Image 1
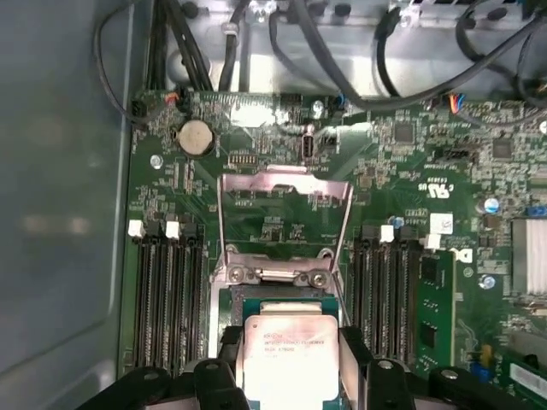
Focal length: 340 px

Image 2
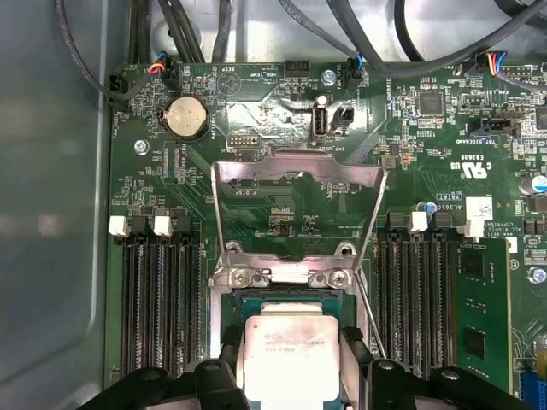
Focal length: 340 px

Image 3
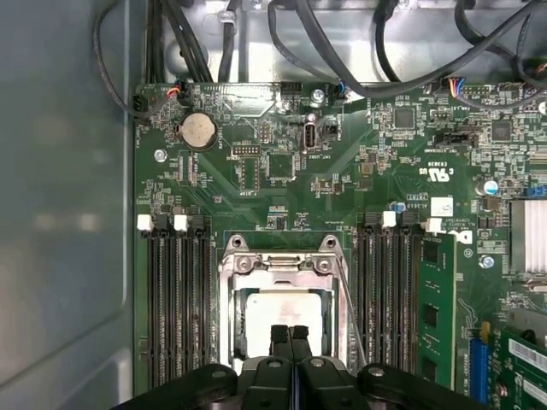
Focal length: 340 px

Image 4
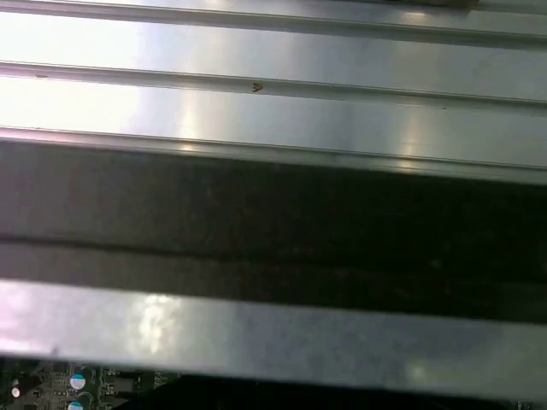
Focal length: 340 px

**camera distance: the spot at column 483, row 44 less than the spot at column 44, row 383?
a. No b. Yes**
a. No

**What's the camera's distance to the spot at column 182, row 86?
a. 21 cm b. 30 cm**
a. 21 cm

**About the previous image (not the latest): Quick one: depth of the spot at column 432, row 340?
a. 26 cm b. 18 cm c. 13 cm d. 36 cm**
b. 18 cm

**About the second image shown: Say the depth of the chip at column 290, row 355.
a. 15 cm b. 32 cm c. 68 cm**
a. 15 cm

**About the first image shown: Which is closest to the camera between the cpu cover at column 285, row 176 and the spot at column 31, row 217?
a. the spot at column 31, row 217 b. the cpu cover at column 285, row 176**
a. the spot at column 31, row 217

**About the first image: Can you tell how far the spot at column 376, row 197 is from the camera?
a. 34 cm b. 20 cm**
b. 20 cm

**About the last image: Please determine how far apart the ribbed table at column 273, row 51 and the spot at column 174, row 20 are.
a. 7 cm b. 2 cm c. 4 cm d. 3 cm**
a. 7 cm

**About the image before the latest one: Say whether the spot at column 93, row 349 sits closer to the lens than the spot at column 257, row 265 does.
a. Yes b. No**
a. Yes

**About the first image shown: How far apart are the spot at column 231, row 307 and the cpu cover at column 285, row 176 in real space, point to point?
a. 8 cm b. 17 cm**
a. 8 cm

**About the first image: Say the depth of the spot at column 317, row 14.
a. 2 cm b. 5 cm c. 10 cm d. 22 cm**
d. 22 cm

